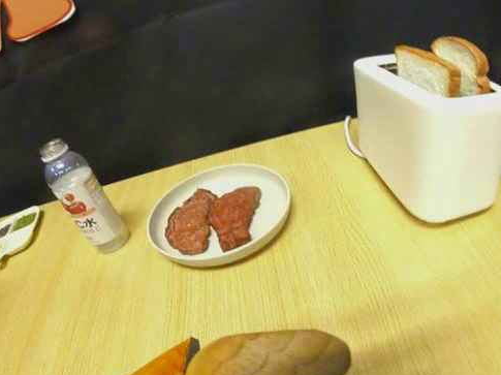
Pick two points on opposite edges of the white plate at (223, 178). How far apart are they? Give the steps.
Real span ~ 19.6 cm
Opposite edges: (149, 239), (289, 193)
Apparent span = sqrt((289 - 149)**2 + (239 - 193)**2) = 147 px
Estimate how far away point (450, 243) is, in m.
0.276
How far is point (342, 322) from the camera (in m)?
0.257
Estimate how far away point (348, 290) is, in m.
0.284
